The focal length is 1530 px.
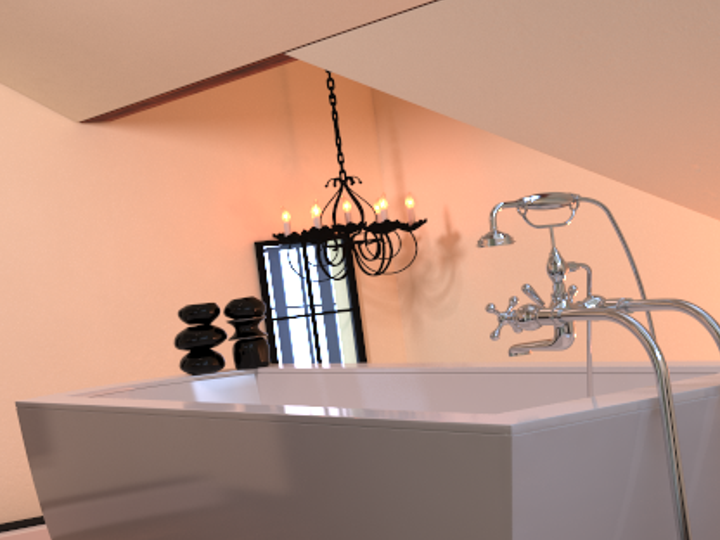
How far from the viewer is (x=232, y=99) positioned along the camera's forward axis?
609 cm

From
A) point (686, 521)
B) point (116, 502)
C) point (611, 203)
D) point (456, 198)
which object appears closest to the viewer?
point (686, 521)

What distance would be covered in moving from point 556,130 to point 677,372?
1.07 metres

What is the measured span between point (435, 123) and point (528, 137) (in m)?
2.11

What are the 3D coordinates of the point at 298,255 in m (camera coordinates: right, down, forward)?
(-0.25, -0.06, 6.19)

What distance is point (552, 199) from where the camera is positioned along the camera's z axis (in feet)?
9.09

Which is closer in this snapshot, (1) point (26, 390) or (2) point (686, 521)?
(2) point (686, 521)

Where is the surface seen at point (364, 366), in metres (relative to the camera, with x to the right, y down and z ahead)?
(0.01, 0.25, 3.99)

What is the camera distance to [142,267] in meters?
5.81

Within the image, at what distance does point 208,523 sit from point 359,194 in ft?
10.7

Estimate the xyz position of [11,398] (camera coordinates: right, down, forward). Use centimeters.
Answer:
(-125, 46, 550)

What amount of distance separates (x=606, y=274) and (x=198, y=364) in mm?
1714

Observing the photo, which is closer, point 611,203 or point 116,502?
point 116,502

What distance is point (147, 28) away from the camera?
461 cm

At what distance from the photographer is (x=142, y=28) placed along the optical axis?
4.63 meters

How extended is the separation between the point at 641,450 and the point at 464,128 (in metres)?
3.55

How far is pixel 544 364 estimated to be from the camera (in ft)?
11.2

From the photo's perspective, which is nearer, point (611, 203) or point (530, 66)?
point (530, 66)

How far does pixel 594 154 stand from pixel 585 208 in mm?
1546

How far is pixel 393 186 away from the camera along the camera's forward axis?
6391mm

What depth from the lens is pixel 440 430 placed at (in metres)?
2.50

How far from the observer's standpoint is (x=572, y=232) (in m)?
5.51

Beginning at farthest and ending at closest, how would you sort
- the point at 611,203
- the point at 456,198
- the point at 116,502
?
the point at 456,198, the point at 611,203, the point at 116,502
